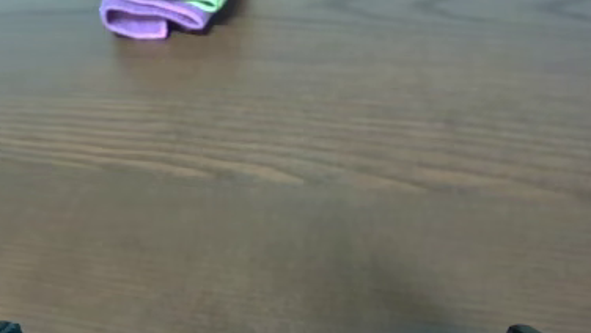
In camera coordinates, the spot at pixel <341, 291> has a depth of 26.8 cm.
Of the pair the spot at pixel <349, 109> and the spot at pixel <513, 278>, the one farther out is the spot at pixel <349, 109>.
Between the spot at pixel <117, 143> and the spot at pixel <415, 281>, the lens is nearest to the spot at pixel <415, 281>.
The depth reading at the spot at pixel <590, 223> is 29.8 cm.
